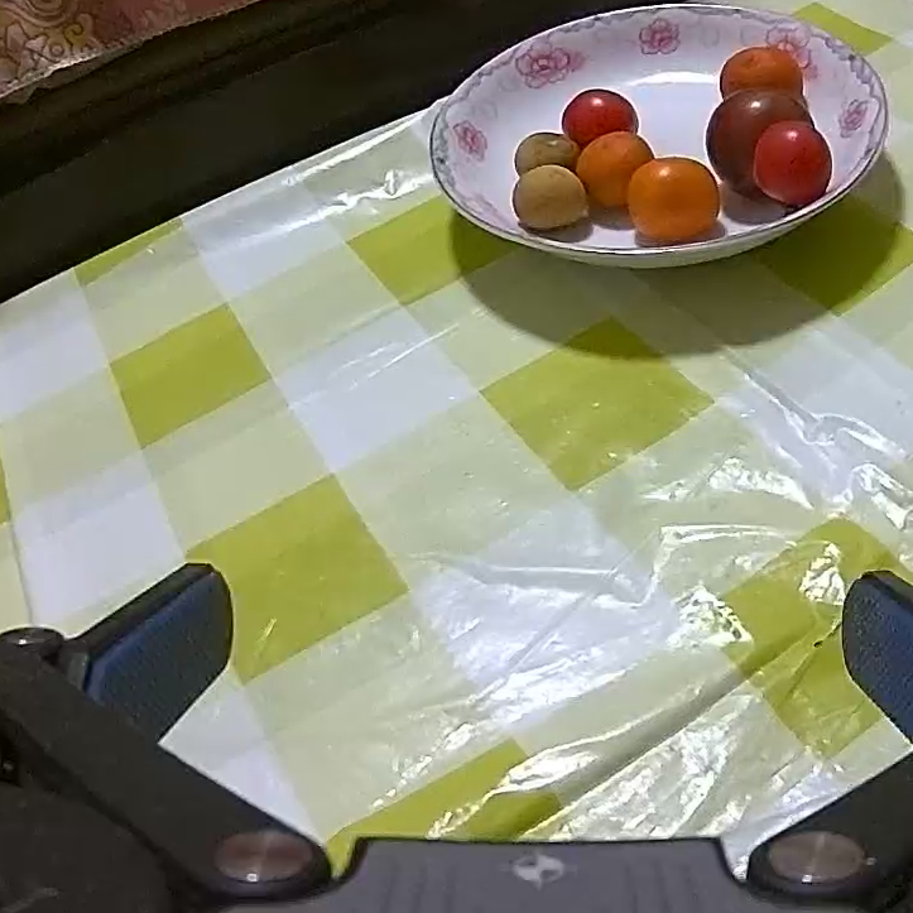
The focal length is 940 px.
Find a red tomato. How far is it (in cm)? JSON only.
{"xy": [792, 162], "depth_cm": 30.3}
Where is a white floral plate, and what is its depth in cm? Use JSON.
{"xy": [652, 53], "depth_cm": 41.9}
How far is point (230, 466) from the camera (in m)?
0.303
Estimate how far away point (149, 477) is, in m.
0.303
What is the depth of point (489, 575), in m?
0.258
